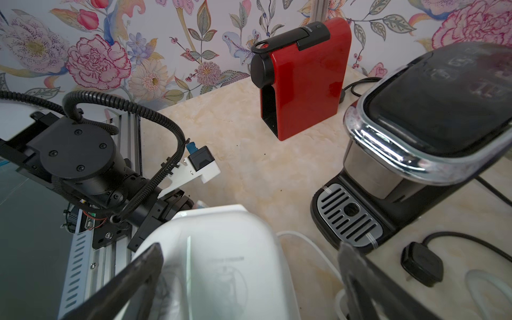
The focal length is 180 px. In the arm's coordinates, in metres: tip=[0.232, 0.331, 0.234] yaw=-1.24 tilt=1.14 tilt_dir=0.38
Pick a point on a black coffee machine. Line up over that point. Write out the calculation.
Black coffee machine: pixel (429, 124)
Where the gripper would land: (269, 289)
Error right in the picture ~ 0.130 m
Error up in the picture ~ 0.076 m
Picture right, in the arm's axes = (cos(yaw), sin(yaw)) = (cos(-1.24), sin(-1.24)) = (0.325, -0.946)
Picture up, in the arm's axes = (-sin(yaw), cos(yaw)) = (0.946, 0.325)
Move = error right * picture right + error up * picture up = 0.130 * (0.325, -0.946) + 0.076 * (0.946, 0.325) = (0.114, -0.098) m
New position = tip + move = (0.232, 0.331) + (0.114, -0.098) = (0.346, 0.233) m
Length of the move = sqrt(0.114**2 + (-0.098)**2) = 0.150 m
Lined up before moving (within 0.02 m)? 0.150 >= 0.02, so no
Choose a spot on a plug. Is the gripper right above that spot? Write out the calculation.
Plug: pixel (420, 261)
Where the gripper would land: (269, 289)
Error right in the picture ~ 0.206 m
Error up in the picture ~ 0.025 m
Picture right, in the arm's axes = (cos(yaw), sin(yaw)) = (cos(-1.24), sin(-1.24)) = (0.325, -0.946)
Picture up, in the arm's axes = (-sin(yaw), cos(yaw)) = (0.946, 0.325)
Move = error right * picture right + error up * picture up = 0.206 * (0.325, -0.946) + 0.025 * (0.946, 0.325) = (0.091, -0.187) m
New position = tip + move = (0.232, 0.331) + (0.091, -0.187) = (0.323, 0.144) m
Length of the move = sqrt(0.091**2 + (-0.187)**2) = 0.208 m
Lined up (within 0.02 m)? 0.208 >= 0.02, so no
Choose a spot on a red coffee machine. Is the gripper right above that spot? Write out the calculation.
Red coffee machine: pixel (299, 60)
Where the gripper would land: (269, 289)
Error right in the picture ~ 0.084 m
Error up in the picture ~ 0.320 m
Picture right, in the arm's axes = (cos(yaw), sin(yaw)) = (cos(-1.24), sin(-1.24)) = (0.325, -0.946)
Picture up, in the arm's axes = (-sin(yaw), cos(yaw)) = (0.946, 0.325)
Move = error right * picture right + error up * picture up = 0.084 * (0.325, -0.946) + 0.320 * (0.946, 0.325) = (0.330, 0.025) m
New position = tip + move = (0.232, 0.331) + (0.330, 0.025) = (0.562, 0.356) m
Length of the move = sqrt(0.330**2 + 0.025**2) = 0.331 m
Lined up (within 0.02 m)? 0.331 >= 0.02, so no
